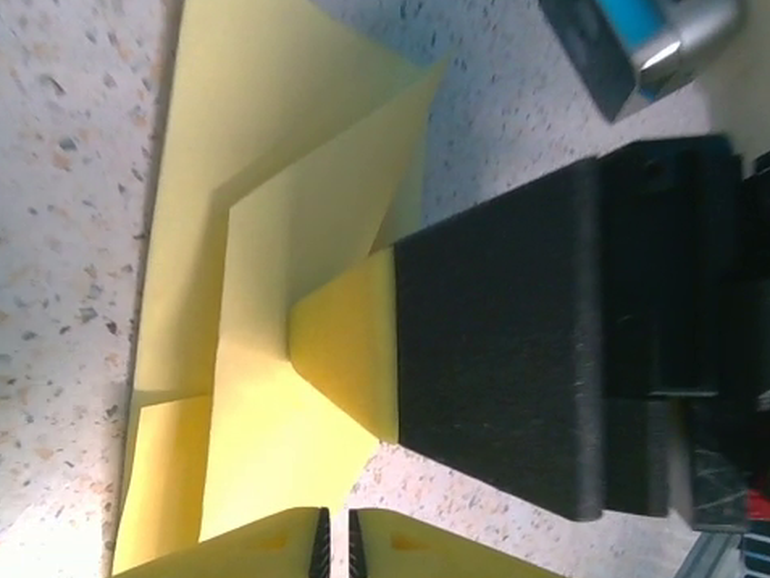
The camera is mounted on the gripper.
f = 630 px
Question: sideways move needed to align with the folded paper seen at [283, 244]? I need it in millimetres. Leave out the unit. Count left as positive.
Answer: +14

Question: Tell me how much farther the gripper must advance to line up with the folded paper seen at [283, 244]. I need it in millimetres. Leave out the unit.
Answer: 73

